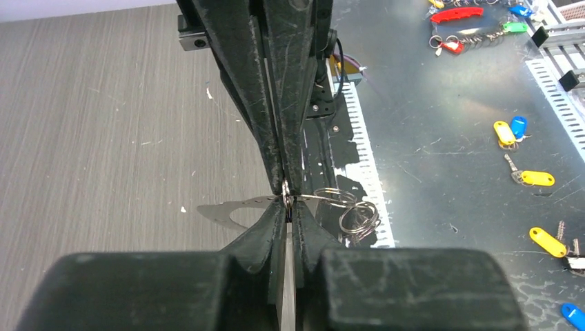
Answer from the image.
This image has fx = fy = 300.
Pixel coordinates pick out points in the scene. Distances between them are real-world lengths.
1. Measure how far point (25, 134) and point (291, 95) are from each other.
roughly 67.6 cm
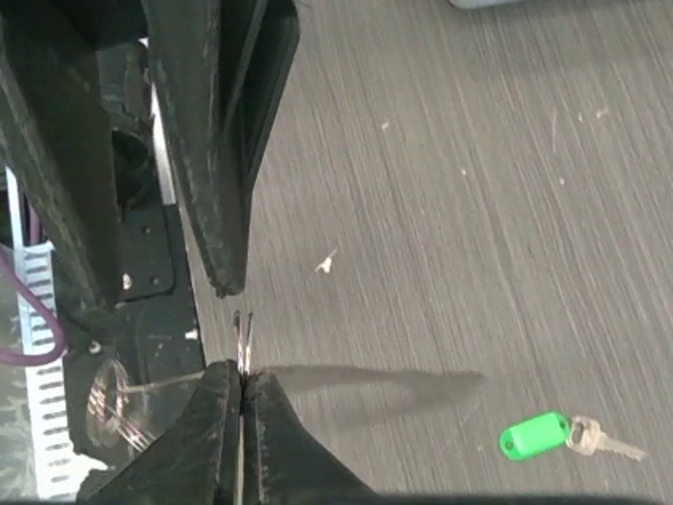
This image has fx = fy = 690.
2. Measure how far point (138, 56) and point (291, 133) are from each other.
roughly 15.8 cm
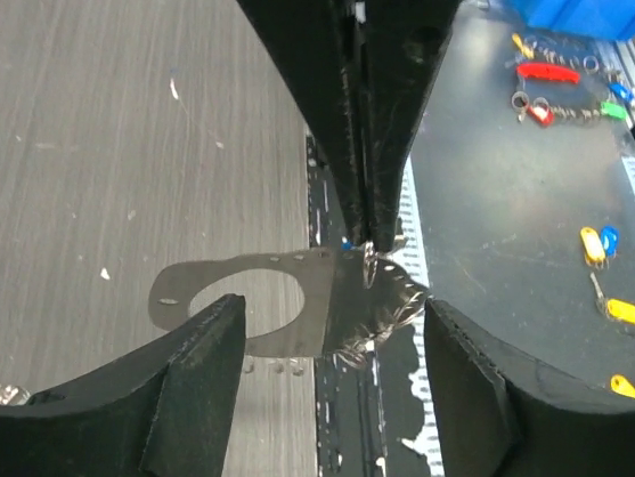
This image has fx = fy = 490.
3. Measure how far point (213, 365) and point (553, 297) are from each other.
roughly 52.9 cm
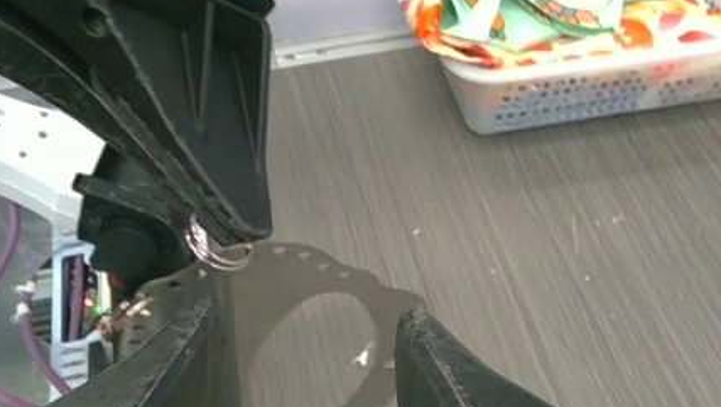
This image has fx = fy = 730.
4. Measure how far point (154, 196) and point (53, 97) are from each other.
roughly 23.3 cm
